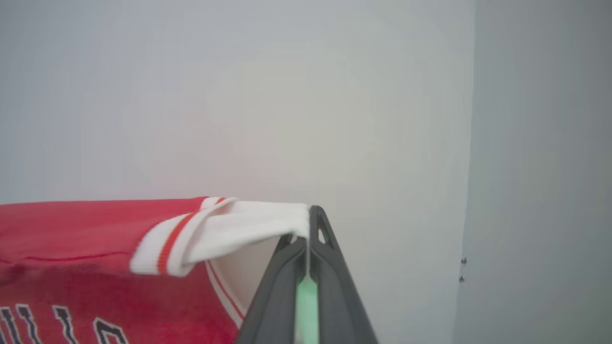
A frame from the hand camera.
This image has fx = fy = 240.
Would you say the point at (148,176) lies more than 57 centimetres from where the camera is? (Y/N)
N
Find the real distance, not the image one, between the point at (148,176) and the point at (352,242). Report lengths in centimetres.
approx. 27.7 centimetres
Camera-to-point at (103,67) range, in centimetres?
approx. 26.0 centimetres
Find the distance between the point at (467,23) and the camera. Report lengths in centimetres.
approx. 26.4 centimetres
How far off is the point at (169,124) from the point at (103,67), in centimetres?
approx. 9.5 centimetres
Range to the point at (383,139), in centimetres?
approx. 29.2 centimetres
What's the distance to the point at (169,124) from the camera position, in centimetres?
approx. 28.2 centimetres
